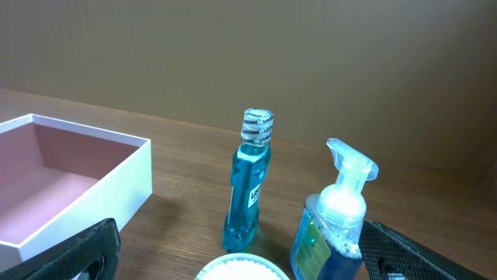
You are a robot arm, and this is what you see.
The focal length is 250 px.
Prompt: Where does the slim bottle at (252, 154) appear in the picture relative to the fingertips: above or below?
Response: The slim bottle at (252, 154) appears above the fingertips in the picture.

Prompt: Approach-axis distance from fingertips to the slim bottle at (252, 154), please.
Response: Something like 158mm.

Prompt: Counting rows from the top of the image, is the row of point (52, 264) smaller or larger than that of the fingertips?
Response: The row number is larger for point (52, 264).

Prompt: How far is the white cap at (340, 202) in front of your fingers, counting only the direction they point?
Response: 109mm more.

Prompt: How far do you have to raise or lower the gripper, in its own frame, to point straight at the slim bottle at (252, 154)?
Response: Move 51mm down.

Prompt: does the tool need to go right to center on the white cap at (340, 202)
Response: yes

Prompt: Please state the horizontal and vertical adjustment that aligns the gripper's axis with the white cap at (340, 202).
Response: Move 83mm right and 73mm down.

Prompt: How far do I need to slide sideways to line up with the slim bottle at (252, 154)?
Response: Maybe 6mm right.

